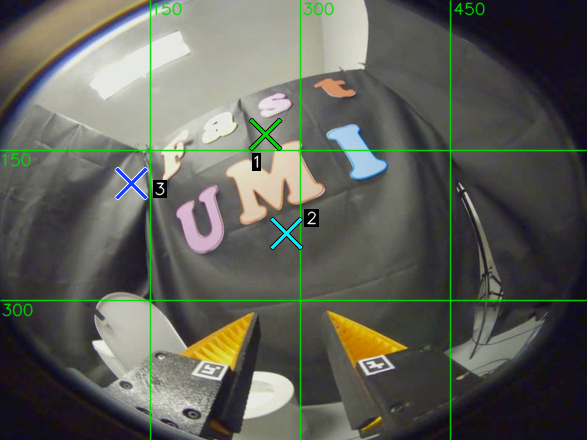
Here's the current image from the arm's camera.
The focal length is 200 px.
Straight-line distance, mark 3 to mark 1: 100.5 cm.
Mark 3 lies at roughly 97.9 cm from the camera.
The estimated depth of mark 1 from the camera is 80.1 cm.
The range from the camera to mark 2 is 69.3 cm.
